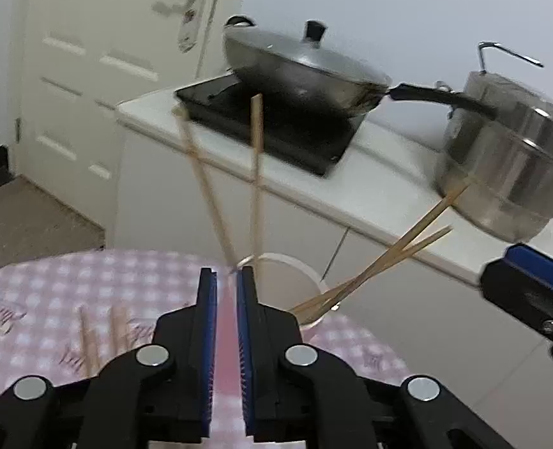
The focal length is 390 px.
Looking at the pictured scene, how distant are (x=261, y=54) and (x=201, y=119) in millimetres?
142

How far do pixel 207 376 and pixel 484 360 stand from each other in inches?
24.23

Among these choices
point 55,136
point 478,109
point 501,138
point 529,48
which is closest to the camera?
point 478,109

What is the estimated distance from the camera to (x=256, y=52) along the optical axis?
0.569 metres

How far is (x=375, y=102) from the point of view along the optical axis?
627mm

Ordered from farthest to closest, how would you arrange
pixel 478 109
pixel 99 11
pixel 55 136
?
pixel 55 136 > pixel 99 11 > pixel 478 109

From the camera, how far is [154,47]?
1033mm

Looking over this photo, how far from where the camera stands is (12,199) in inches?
54.42

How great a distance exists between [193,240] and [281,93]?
27.6 cm

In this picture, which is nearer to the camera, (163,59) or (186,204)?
(186,204)

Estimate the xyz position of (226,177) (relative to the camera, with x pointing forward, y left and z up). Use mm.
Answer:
(560, 71, 67)

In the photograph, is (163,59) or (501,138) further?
(163,59)

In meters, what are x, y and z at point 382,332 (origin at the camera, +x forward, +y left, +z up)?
(0.586, -0.167, -0.169)

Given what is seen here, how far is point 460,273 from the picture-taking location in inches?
19.83

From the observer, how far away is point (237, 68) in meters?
0.625

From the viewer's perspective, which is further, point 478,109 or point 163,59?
point 163,59

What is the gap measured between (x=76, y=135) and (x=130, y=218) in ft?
2.771

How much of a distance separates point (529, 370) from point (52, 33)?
1.648 meters

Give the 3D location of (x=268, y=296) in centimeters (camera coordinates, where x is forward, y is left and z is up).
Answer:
(34.3, 0.6, -6.3)

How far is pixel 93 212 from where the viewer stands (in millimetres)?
1433

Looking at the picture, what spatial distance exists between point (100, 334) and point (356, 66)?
65.8cm

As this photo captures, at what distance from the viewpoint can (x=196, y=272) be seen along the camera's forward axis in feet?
1.448

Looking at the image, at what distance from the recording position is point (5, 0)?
3.549 feet
